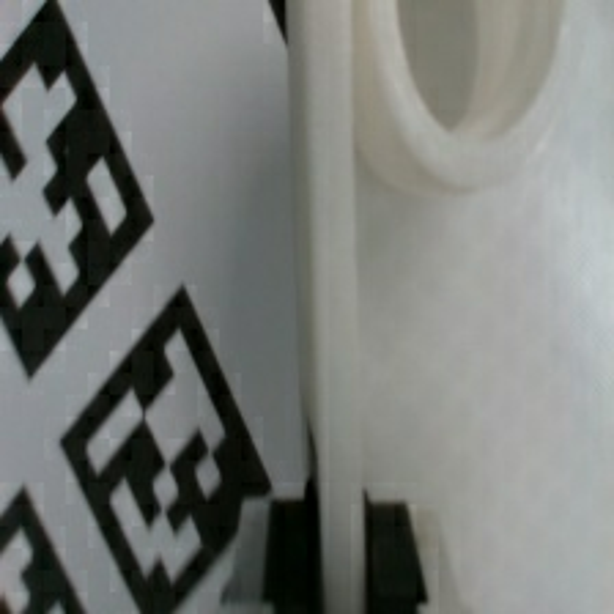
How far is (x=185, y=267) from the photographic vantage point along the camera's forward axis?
0.464 feet

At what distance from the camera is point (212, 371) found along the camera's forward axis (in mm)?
144

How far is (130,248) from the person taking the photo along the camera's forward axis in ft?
0.46

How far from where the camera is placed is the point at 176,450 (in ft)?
0.47

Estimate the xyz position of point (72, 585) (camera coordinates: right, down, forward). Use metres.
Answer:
(-0.079, 0.053, 0.144)

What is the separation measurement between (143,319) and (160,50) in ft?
0.16

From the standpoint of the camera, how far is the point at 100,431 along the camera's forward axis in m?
0.14

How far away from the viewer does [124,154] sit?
0.14 meters

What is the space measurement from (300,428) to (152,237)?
0.06 m

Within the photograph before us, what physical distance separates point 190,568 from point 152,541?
0.01 m

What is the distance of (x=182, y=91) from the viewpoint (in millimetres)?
139

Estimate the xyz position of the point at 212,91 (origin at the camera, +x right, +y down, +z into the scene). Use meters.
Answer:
(-0.032, -0.038, 0.139)

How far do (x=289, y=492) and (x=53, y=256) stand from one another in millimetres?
88

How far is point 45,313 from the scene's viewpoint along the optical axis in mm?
140

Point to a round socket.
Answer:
[494,97]
